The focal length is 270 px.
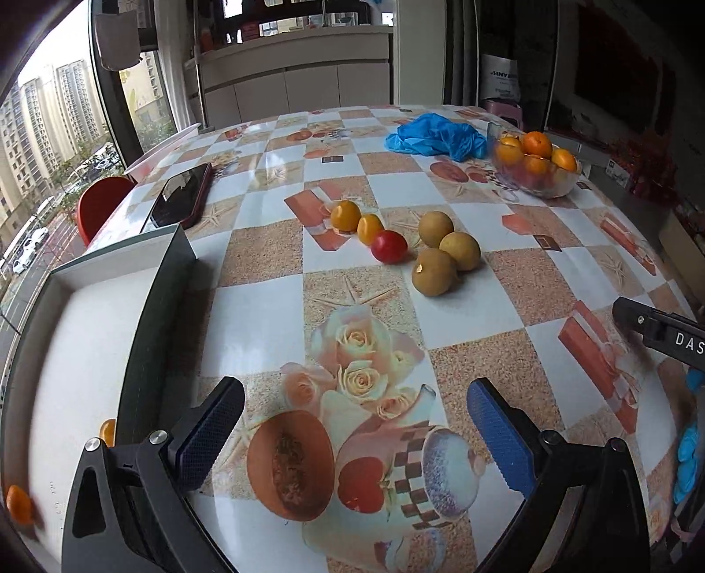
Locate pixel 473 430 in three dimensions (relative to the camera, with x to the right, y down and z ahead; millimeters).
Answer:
(56, 61, 109)

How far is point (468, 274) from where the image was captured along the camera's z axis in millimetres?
169

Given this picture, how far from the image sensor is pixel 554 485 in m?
0.042

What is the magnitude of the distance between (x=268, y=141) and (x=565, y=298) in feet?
1.452

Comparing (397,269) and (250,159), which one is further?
(250,159)

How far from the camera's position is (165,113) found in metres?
1.037

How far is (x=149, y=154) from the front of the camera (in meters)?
0.866

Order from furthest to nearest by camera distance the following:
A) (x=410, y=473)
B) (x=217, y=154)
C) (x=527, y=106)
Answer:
1. (x=527, y=106)
2. (x=217, y=154)
3. (x=410, y=473)

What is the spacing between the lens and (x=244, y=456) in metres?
0.106

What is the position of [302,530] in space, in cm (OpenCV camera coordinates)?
(-2.3, 9.9, 8.5)

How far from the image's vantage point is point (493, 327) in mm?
143

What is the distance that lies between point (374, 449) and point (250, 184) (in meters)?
0.283

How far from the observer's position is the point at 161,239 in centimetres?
17.1

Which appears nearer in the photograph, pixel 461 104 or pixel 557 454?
pixel 557 454

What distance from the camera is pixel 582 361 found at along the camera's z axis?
0.402ft

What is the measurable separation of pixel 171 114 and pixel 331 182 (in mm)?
1683

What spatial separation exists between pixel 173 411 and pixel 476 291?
19.5 cm
